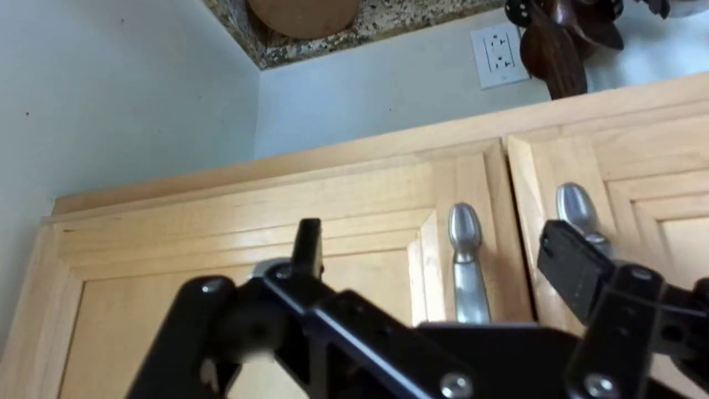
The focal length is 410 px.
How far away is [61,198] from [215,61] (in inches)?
13.70

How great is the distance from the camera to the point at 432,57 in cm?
65.9

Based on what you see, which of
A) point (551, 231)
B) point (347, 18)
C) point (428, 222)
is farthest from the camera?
point (347, 18)

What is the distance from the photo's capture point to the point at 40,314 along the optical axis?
0.29 meters

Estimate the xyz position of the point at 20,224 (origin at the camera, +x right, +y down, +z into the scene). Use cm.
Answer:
(-27.8, 2.0, 33.6)

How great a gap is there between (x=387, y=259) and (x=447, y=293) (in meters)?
0.04

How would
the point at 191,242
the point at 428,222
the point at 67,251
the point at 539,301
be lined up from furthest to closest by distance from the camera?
the point at 67,251 → the point at 191,242 → the point at 428,222 → the point at 539,301

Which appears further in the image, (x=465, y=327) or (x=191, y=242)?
(x=191, y=242)

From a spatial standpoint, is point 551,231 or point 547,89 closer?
point 551,231

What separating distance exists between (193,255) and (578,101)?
24.7 centimetres

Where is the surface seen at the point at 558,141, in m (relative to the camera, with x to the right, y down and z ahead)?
(0.101, -0.029, 0.203)

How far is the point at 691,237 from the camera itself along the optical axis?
0.18 metres

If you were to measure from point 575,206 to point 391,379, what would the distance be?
0.15 meters

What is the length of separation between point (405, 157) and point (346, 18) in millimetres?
531

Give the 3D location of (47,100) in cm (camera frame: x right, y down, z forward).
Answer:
(-28.2, -9.1, 37.1)

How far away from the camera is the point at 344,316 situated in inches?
3.49

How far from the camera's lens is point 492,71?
613 millimetres

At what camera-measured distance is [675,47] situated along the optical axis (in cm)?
51.0

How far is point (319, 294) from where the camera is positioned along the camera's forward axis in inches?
3.91

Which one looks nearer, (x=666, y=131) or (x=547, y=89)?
(x=666, y=131)

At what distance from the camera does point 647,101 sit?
0.21 meters

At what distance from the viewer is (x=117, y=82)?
0.45m

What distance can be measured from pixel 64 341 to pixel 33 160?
170 mm
